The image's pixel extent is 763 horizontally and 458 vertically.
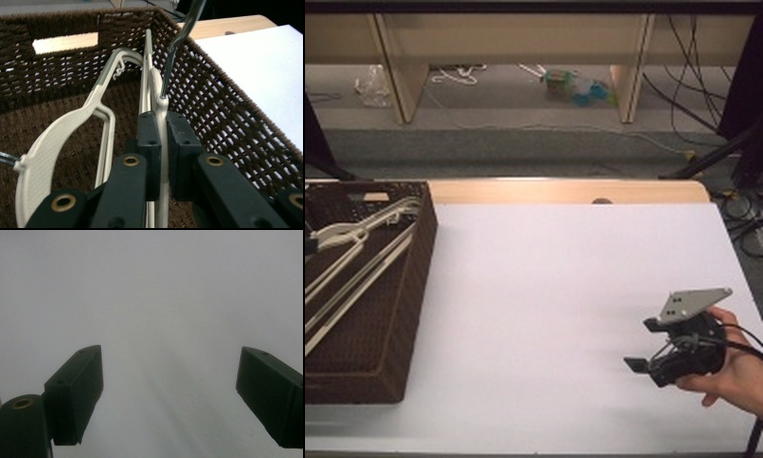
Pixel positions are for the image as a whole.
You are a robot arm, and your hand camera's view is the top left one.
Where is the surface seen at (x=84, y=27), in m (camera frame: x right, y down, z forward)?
(-0.079, -0.102, 0.239)

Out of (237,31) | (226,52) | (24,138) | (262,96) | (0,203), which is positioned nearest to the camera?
(0,203)

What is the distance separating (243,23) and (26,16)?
0.64m

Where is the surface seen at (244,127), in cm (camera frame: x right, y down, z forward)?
(9.7, 1.4, 21.7)

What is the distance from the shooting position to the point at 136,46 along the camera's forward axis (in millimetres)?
306

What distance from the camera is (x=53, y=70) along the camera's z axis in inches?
10.20

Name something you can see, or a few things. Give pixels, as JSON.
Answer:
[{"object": "top hanger", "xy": [157, 102]}]

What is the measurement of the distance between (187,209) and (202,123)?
0.10 meters

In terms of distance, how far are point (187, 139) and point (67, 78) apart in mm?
244

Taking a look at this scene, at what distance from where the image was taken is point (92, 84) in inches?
12.10

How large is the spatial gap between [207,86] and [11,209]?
0.24 meters

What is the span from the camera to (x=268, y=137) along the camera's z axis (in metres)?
0.20

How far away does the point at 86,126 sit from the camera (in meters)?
0.27

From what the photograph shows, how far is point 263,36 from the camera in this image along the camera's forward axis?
0.58 meters

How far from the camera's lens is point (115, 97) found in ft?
1.01

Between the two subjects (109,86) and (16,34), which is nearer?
(16,34)

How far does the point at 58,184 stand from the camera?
0.22 m

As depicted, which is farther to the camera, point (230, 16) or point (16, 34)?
point (230, 16)
